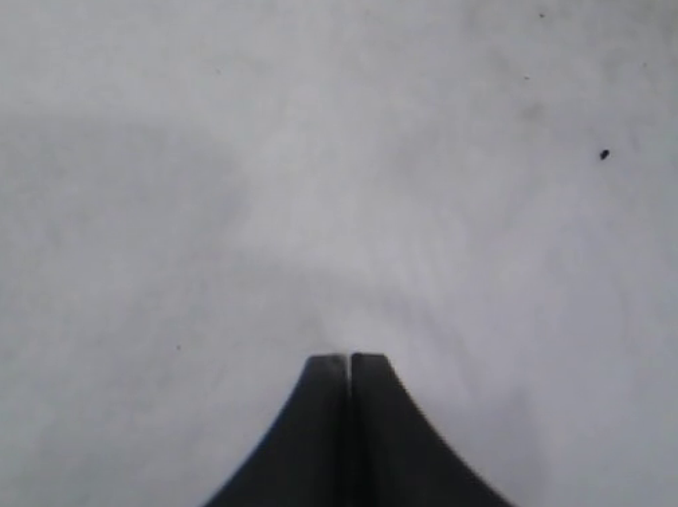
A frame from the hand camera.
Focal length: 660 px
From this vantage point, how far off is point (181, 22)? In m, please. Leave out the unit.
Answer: 0.150
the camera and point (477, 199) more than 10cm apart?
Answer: Yep.
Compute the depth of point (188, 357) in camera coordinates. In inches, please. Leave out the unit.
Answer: 5.2
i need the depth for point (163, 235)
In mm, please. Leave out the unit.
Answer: 136
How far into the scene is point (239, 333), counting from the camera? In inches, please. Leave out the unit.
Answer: 5.4
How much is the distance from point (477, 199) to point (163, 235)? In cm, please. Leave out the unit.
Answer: 8.1
